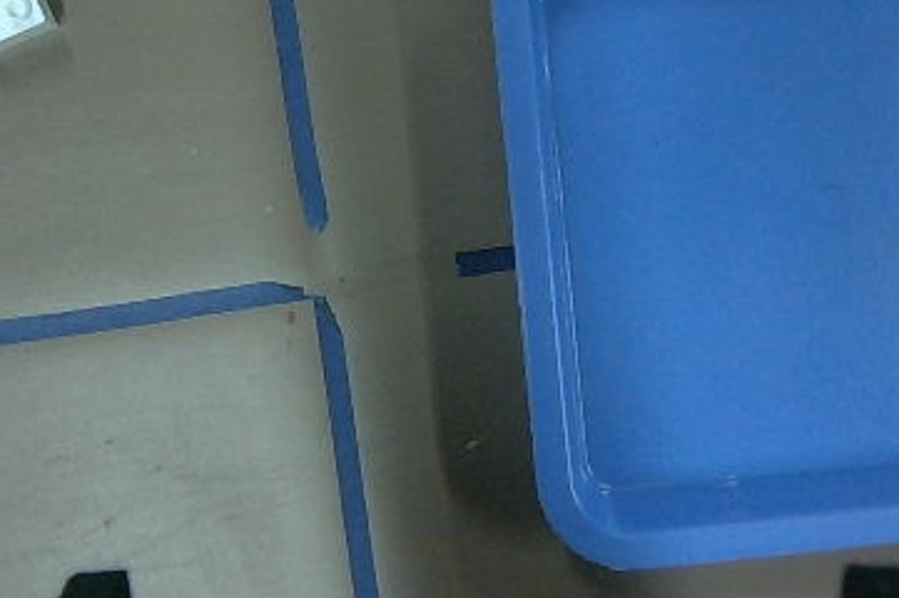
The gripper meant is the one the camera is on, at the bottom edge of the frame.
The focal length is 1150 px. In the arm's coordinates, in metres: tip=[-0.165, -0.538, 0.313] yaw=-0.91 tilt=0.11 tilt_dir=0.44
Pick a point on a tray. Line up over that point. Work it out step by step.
Tray: at (847, 125)
Spot straight below the gripper: (415, 306)
Offset right in the picture ≈ 0.183 m
Offset up in the picture ≈ 0.074 m
Picture right, in the arm's axes = (cos(yaw), sin(yaw)) = (cos(-0.91), sin(-0.91)) = (0.614, -0.790)
Picture up, in the arm's axes = (-sin(yaw), cos(yaw)) = (0.790, 0.614)
Move = offset right · picture right + offset up · picture up = 0.183 · (0.614, -0.790) + 0.074 · (0.790, 0.614) = (0.171, -0.099) m
Target = tip + move = (-0.165, -0.538) + (0.171, -0.099) = (0.006, -0.637) m
Distance to move = √(0.171² + (-0.099)²) = 0.198 m
Lined up to begin with (within 0.02 m)? 0.198 ≥ 0.02, so no
